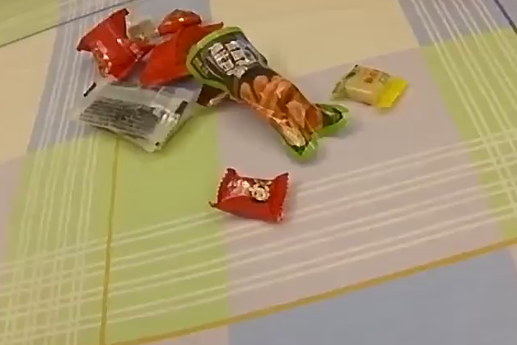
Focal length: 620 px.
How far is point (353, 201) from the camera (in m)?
0.342
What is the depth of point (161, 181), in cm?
38.5
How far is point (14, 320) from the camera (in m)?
0.341
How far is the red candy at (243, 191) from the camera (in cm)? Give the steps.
True size: about 3.8 cm
Opposite edges: (218, 187), (285, 198)
Size in pixels = sqrt((285 - 218)^2 + (198 - 187)^2) = 68 px
Distance from the camera = focal length * true size / size in pixels = 620 * 3.8 / 68 = 34.6 cm
